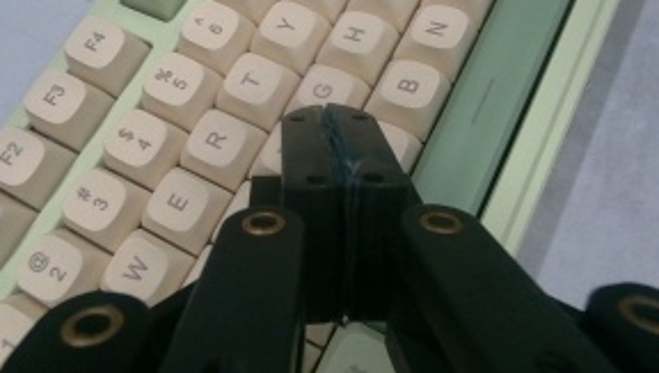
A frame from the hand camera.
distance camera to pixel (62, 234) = 5in.
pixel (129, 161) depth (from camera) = 5in.
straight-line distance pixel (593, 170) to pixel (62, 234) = 6in.
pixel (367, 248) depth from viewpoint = 3in.
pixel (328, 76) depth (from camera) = 5in.
